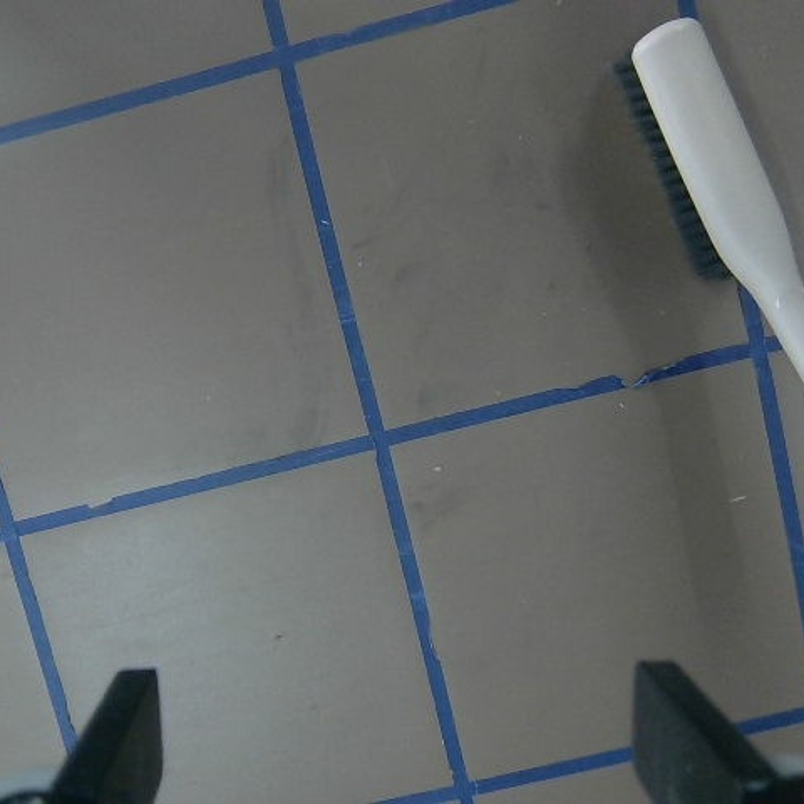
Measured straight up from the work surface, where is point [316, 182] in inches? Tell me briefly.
It's 0.0 in up.
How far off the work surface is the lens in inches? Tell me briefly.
The camera is at 18.9 in.
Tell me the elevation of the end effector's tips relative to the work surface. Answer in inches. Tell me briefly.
The tips are 12.9 in up.
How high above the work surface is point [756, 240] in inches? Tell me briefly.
Its height is 2.1 in.
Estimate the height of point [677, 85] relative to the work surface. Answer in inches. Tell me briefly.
Its height is 2.2 in.
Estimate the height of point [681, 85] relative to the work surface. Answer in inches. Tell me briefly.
Its height is 2.2 in.
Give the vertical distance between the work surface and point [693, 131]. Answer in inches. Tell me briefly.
It's 2.1 in up.
